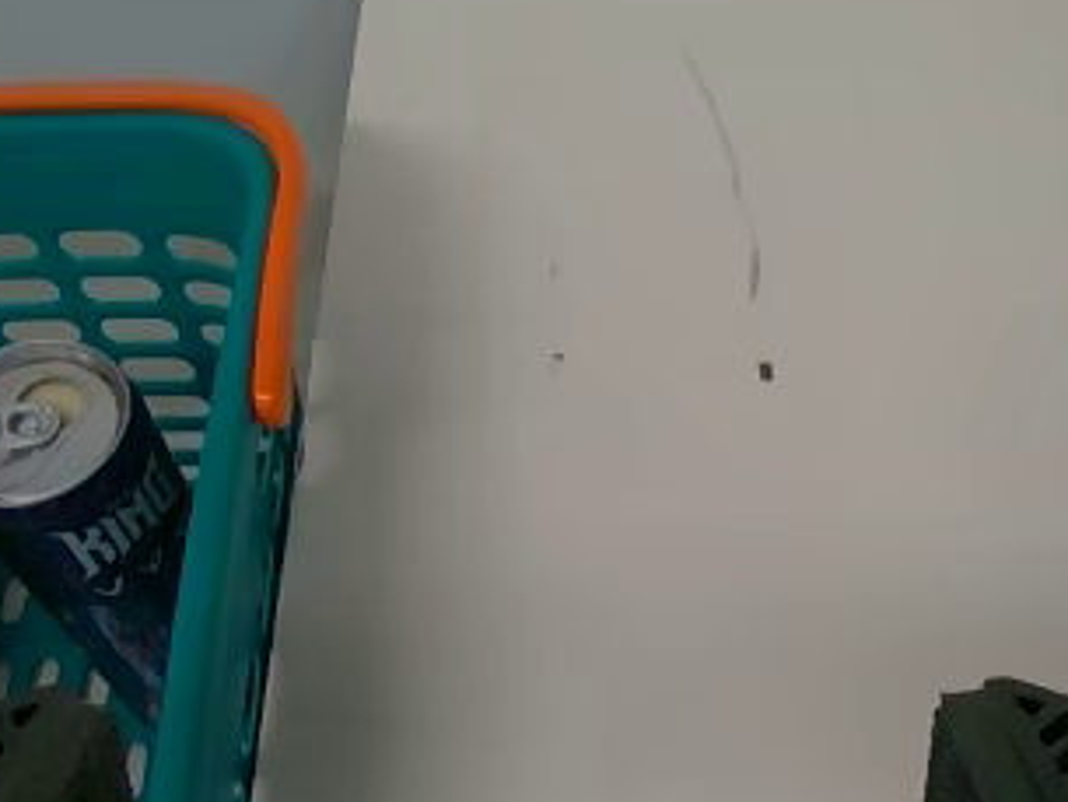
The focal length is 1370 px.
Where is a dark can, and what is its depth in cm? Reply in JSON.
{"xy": [47, 446], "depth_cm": 36.4}
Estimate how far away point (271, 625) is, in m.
0.352
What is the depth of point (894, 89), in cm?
43.0
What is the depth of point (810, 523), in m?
0.360
